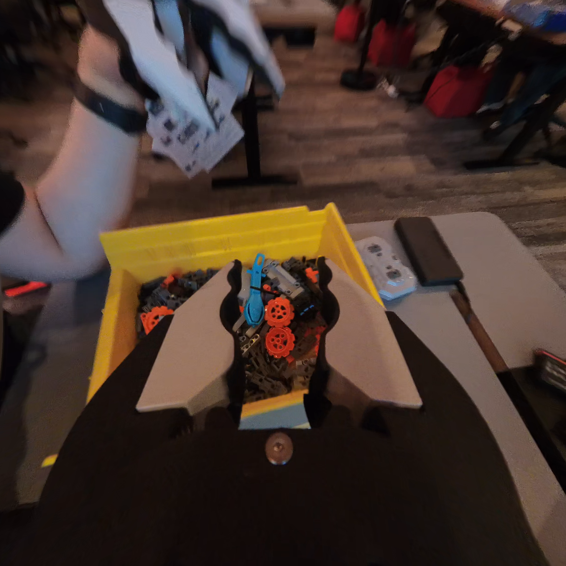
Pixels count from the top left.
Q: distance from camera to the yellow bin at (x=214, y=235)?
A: about 0.302 m
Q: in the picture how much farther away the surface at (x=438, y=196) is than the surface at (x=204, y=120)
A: about 1.423 m
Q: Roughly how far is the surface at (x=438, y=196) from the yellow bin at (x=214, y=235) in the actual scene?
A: about 1.768 m
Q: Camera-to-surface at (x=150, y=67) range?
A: about 0.144 m
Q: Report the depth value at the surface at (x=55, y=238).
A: about 0.288 m
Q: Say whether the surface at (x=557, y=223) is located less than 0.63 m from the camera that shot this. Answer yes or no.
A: no
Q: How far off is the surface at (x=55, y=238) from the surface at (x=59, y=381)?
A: about 0.170 m
